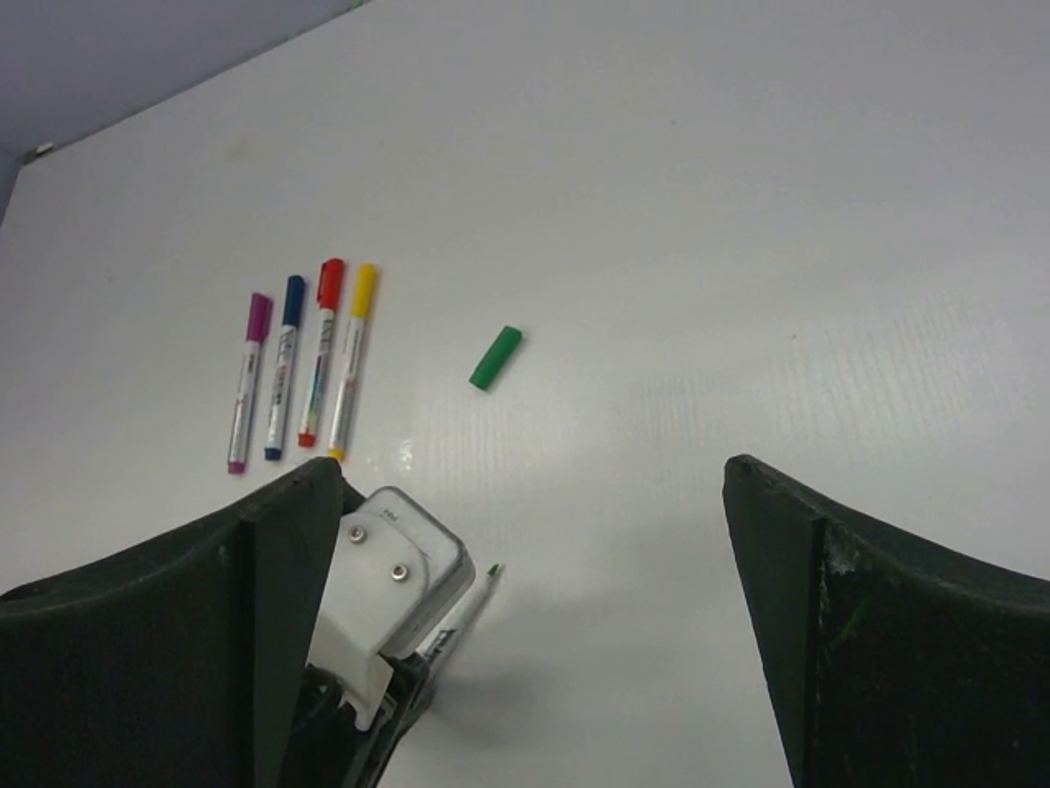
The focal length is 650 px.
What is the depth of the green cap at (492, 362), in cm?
38.5
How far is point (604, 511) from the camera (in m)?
0.33
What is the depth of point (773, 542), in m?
0.12
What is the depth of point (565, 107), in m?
0.44
